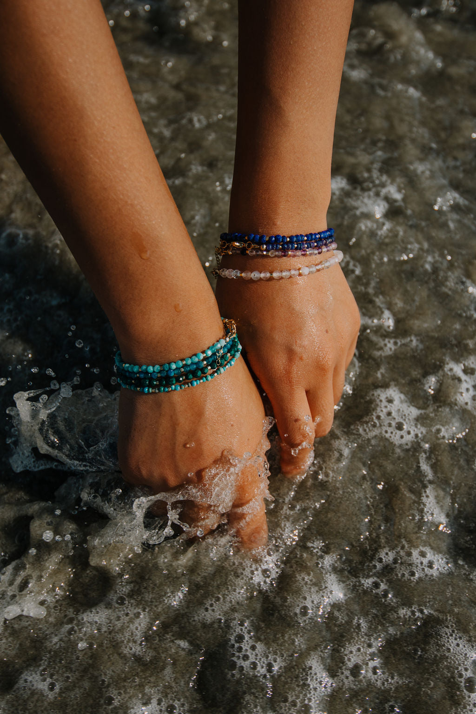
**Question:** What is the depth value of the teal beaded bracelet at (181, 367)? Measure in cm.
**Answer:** 37.7 cm

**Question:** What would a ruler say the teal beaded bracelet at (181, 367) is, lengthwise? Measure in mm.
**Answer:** 62 mm

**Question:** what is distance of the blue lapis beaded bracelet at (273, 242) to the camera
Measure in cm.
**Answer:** 40.4 cm

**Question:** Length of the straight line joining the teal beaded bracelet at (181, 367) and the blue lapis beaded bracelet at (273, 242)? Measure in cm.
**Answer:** 8.5 cm

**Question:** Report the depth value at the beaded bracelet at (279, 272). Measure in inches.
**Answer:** 15.9 in

